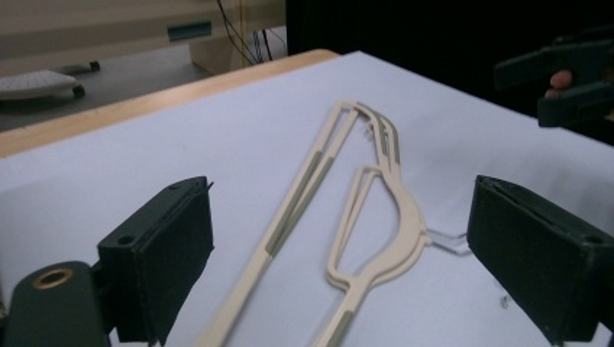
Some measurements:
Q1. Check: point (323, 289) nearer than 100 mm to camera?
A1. no

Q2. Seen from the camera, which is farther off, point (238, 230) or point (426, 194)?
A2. point (426, 194)

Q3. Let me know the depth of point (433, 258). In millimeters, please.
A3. 266 mm

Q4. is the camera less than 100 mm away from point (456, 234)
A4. no

